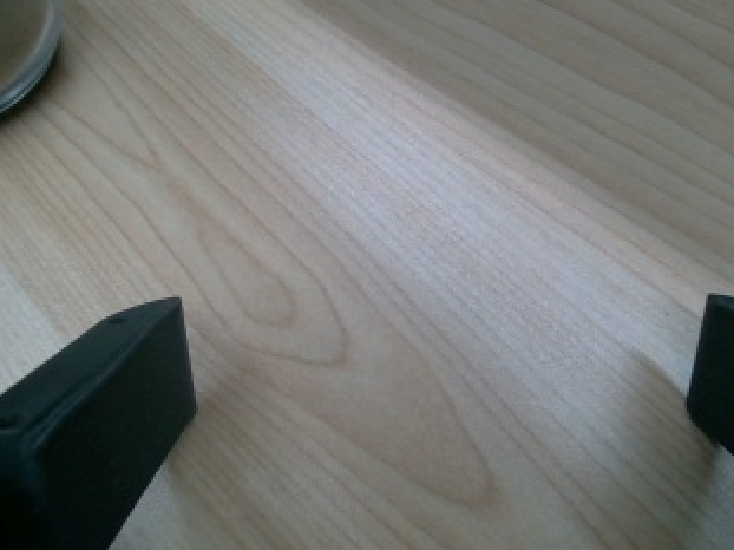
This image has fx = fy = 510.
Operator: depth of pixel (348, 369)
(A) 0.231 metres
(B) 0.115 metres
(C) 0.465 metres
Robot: B
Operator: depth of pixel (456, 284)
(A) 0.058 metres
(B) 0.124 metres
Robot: B
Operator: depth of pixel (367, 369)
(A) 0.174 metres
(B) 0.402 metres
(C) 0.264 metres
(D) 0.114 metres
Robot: D
